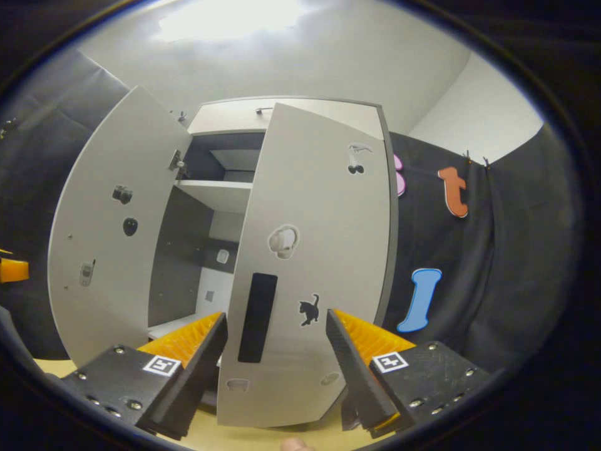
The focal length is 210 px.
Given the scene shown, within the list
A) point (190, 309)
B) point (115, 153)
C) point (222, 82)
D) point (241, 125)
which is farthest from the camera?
point (222, 82)

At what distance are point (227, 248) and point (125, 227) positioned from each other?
40.6 centimetres

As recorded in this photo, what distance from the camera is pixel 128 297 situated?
0.251 meters

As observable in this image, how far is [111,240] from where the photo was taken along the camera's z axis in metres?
0.211

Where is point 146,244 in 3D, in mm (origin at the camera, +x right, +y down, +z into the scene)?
(-306, 42, 308)

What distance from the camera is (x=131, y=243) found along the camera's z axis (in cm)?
26.3

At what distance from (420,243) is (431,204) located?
190mm

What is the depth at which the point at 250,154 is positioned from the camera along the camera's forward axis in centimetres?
53.8

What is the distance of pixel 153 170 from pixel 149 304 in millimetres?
345

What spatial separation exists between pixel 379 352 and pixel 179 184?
48.4 cm

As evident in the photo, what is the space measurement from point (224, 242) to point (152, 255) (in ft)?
1.033

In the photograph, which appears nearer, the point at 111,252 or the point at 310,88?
the point at 111,252

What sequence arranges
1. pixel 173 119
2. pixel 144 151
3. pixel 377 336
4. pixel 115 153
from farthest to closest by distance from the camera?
1. pixel 173 119
2. pixel 144 151
3. pixel 115 153
4. pixel 377 336

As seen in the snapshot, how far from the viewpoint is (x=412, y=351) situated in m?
0.070

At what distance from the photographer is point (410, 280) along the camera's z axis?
2.126ft

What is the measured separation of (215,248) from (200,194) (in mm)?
259

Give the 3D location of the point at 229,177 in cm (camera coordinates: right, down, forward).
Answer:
(-26.1, -20.6, 68.7)

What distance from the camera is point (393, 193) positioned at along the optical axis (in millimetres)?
349

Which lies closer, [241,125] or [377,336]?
[377,336]

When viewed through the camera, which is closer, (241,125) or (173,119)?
(173,119)

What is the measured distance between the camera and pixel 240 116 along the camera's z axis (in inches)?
15.96

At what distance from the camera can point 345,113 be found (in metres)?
0.406

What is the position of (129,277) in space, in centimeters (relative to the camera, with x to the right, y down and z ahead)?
(-31.7, 11.2, 25.9)
